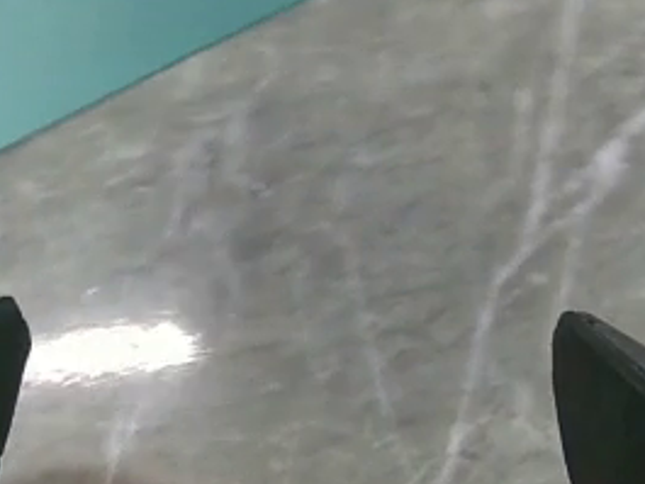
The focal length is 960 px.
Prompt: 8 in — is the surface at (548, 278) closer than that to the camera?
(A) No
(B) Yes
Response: A

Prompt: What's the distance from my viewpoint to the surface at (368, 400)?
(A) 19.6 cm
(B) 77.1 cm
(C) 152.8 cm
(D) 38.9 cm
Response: D

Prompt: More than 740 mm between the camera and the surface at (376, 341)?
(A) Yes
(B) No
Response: B

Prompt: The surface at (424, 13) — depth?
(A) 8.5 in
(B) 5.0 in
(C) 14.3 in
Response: C

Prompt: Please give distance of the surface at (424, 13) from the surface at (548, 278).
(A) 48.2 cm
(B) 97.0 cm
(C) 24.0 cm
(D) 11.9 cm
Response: D

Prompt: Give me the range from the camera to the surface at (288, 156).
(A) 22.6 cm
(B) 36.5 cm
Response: B

